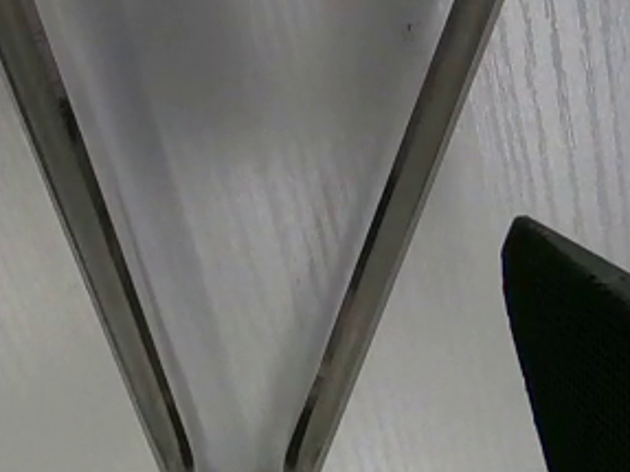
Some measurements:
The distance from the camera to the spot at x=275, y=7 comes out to 15.9 centimeters.
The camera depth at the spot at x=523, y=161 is 17.6 centimeters.
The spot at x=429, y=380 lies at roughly 20.3 centimeters from the camera.
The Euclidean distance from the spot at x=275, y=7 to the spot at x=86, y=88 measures 4.1 centimeters.
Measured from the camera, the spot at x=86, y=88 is 16.5 centimeters away.
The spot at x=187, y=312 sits 19.2 centimeters from the camera.
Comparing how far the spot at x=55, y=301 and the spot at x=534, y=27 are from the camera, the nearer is the spot at x=534, y=27.
